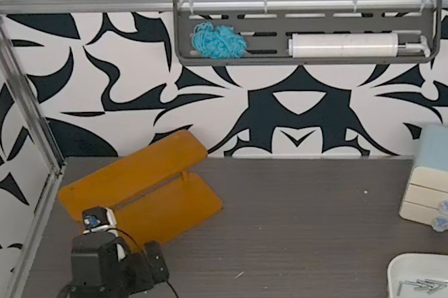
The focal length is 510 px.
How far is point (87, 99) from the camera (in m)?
1.125
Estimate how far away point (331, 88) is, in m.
1.121
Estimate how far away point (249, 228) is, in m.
1.097
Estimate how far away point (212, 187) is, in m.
1.160
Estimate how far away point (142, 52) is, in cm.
104.2
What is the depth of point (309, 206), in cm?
114.1
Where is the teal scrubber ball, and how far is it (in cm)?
(210, 38), 92.1 cm
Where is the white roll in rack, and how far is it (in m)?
(299, 45), 0.917 m
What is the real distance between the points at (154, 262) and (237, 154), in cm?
50.5
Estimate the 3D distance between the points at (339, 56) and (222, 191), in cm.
40.5
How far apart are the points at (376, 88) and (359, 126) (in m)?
0.105
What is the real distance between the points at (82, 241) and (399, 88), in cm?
75.0
